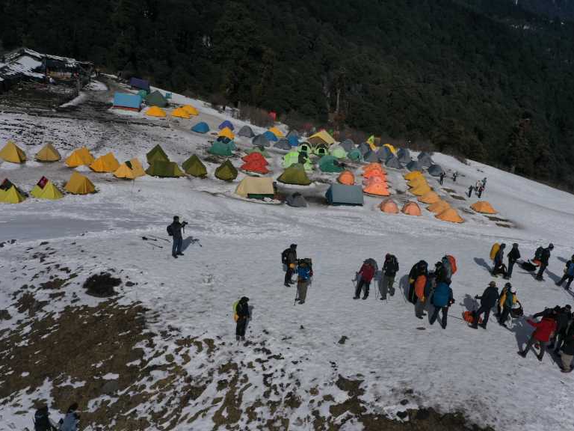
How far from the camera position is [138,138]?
3953 centimetres

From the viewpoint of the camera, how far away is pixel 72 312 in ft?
47.1

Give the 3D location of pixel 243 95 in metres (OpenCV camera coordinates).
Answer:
(-7.04, -19.77, 67.73)

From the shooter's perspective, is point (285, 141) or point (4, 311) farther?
point (285, 141)

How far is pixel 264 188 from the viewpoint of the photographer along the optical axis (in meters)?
30.5

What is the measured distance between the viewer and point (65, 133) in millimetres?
37429

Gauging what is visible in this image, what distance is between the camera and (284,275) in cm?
1716

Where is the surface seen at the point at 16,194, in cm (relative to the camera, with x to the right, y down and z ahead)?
(-1590, -122, 2553)

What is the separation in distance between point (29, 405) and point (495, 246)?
18.7m

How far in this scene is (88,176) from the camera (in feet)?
101

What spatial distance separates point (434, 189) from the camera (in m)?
38.9

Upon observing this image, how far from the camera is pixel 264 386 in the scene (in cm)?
1110

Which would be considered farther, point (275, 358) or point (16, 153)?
point (16, 153)

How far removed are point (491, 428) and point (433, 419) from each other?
1348mm

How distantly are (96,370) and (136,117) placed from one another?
41213mm

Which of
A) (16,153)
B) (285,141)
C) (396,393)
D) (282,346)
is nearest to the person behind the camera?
(396,393)

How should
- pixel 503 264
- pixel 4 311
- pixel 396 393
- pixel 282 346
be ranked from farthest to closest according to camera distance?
1. pixel 503 264
2. pixel 4 311
3. pixel 282 346
4. pixel 396 393

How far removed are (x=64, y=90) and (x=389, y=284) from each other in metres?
55.4

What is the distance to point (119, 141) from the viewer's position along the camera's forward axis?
37.8 metres

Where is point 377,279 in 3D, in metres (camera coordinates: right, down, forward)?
(3.92, 2.74, 17.15)

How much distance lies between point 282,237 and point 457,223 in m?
14.7

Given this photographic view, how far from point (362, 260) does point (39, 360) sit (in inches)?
528

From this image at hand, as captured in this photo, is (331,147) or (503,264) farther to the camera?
(331,147)
